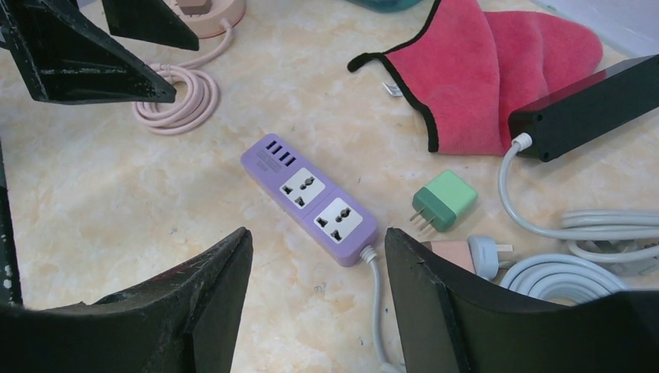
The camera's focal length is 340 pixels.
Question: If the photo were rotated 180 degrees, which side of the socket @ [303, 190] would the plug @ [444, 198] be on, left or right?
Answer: Left

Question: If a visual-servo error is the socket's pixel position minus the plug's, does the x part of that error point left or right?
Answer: Left

